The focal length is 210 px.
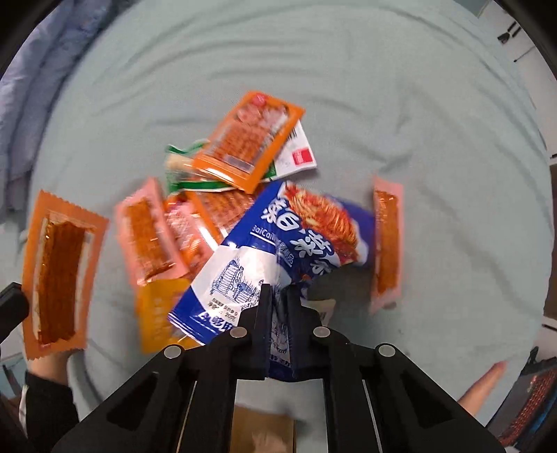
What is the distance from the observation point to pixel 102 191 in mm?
165

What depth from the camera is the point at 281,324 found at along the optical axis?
0.098 meters

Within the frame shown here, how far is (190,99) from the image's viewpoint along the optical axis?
0.158 m

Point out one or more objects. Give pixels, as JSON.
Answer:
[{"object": "flat orange packet", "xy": [63, 275]}]

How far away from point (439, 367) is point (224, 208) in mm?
203

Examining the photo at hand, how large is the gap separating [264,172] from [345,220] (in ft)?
0.200

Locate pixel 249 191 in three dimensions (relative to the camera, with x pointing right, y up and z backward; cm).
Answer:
(-1.8, 2.9, -13.6)

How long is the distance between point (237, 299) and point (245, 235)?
0.034 m

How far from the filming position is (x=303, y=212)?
4.56 inches

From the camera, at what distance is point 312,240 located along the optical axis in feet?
0.372

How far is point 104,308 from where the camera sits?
154mm

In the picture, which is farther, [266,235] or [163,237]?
[163,237]

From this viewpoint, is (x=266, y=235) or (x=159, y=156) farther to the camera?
(x=159, y=156)

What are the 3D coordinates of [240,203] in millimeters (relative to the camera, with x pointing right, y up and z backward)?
(-24, 21, -138)

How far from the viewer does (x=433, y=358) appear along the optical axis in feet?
0.361

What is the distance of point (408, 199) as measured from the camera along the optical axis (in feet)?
0.409

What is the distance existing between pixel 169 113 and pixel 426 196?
0.742 feet
